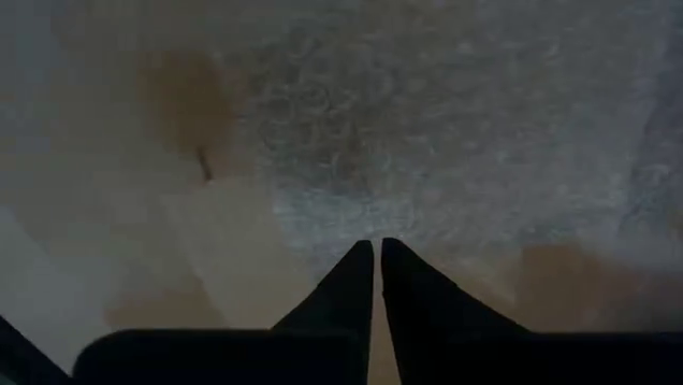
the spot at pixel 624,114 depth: 12.1 centimetres
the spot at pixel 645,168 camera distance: 13.5 centimetres
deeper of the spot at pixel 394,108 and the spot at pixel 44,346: the spot at pixel 44,346
